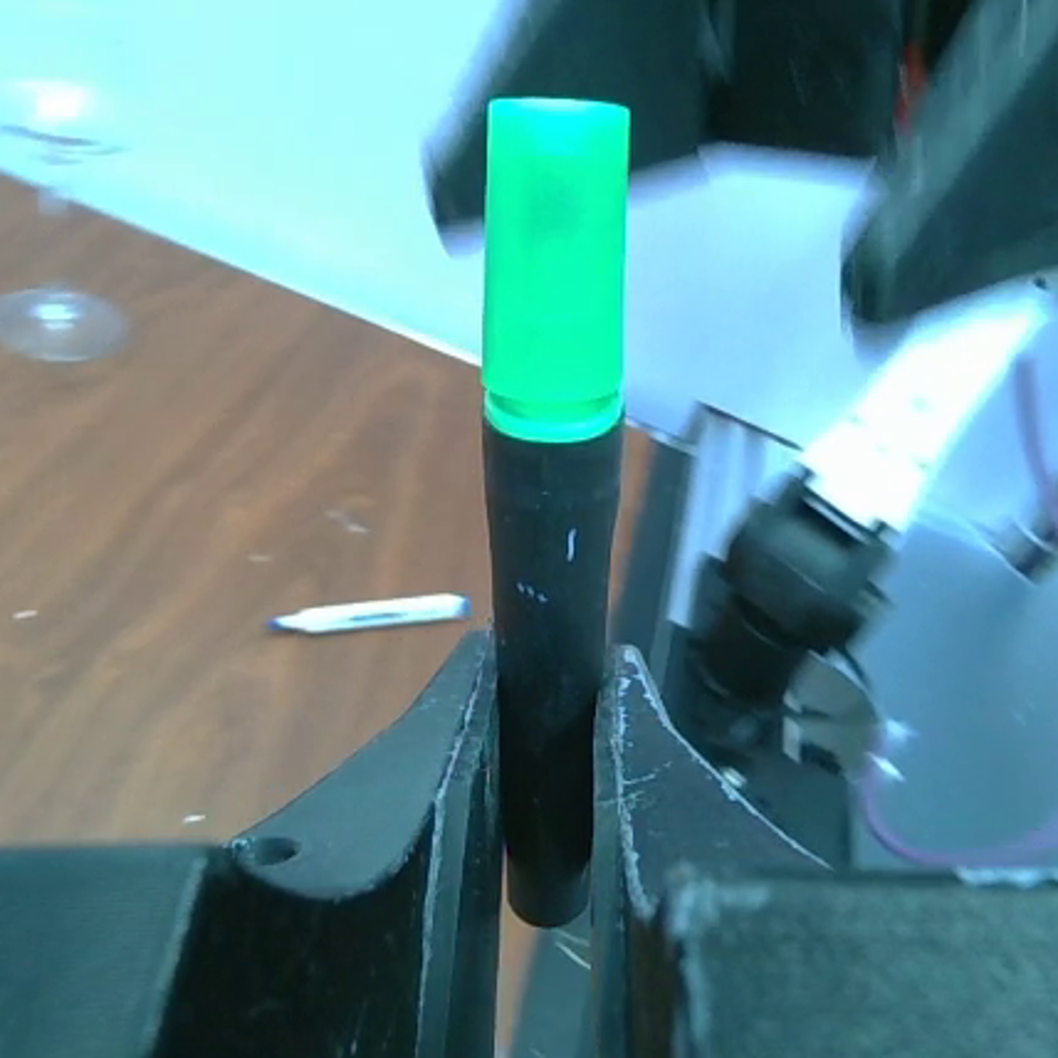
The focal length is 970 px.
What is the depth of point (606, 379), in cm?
10.8
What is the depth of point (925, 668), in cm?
66.9
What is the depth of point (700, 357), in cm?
80.7
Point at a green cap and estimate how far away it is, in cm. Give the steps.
Location: (554, 152)
Edge pixels: (549, 441), (559, 100)
Size in pixels = sqrt((559 - 549)**2 + (441 - 100)**2) = 341 px
Physical size ~ 3.5 cm
Depth = focal length * physical size / size in pixels = 970 * 3.5 / 341 = 10.0 cm
